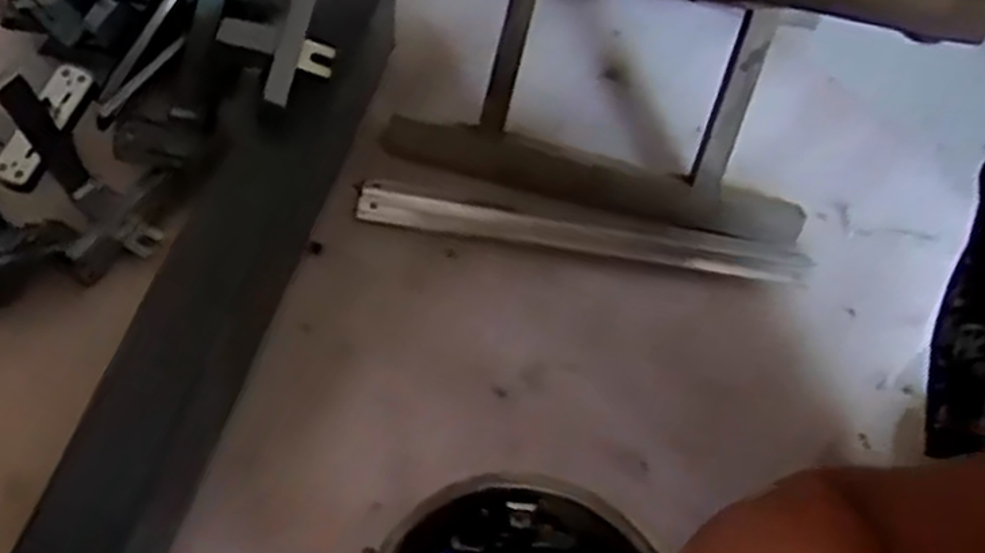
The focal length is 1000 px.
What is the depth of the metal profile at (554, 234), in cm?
73.5
